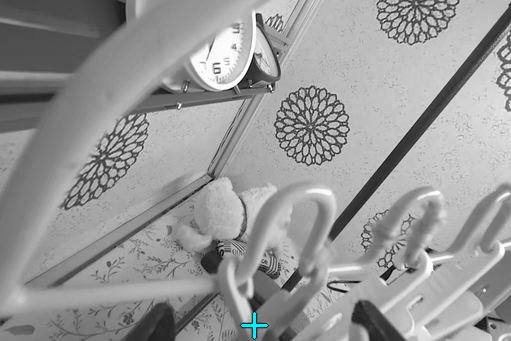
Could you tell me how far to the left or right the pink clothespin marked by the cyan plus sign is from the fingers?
0.2 inches to the left or so.

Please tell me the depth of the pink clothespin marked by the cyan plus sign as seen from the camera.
Looks like 3.5 inches.

